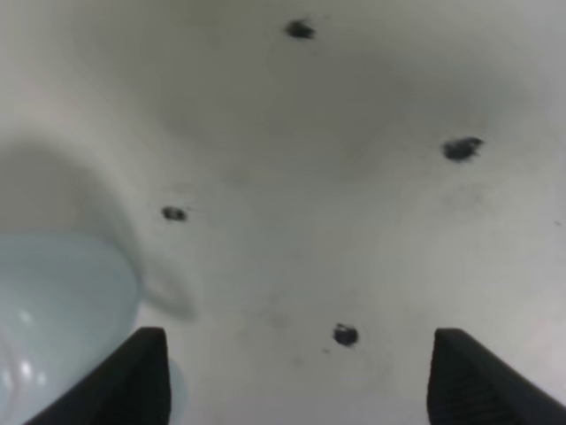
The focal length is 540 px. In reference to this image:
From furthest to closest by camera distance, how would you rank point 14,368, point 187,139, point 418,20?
point 14,368
point 187,139
point 418,20

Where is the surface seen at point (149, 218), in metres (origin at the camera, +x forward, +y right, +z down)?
(0.224, -0.055, 0.004)

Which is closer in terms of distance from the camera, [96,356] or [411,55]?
[411,55]

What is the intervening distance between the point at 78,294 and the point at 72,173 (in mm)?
54

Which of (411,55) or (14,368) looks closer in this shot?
(411,55)

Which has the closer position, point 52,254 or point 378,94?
point 378,94

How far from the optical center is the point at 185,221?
219 millimetres

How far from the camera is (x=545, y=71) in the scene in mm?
171

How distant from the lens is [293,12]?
19.0cm

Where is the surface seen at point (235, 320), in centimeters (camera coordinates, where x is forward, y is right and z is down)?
(22.2, -1.9, 4.5)

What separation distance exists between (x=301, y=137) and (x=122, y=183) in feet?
0.259

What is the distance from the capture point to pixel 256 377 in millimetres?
225

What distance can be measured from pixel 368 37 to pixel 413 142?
3.9 centimetres

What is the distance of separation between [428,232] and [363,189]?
27 millimetres

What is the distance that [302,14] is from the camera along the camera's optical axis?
189 mm

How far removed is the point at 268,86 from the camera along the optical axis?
0.198m

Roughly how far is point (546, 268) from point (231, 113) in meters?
0.123

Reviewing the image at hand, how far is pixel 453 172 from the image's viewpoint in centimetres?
18.6

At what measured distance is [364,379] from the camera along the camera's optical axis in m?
0.211

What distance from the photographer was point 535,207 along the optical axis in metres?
0.180

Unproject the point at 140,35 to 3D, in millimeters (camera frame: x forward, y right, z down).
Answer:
(208, -54, -67)

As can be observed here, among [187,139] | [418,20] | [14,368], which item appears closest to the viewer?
[418,20]

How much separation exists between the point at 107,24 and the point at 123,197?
6.9 centimetres
